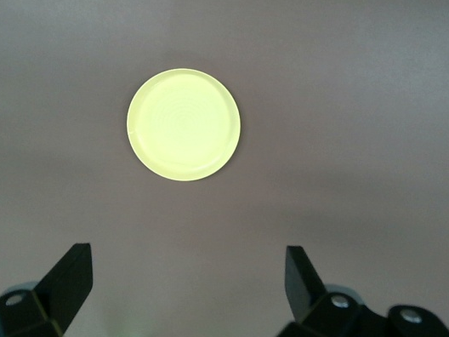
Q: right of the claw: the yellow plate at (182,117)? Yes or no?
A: No.
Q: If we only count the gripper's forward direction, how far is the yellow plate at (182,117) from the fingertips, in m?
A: Roughly 0.392 m.
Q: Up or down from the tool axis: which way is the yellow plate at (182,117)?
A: Up.
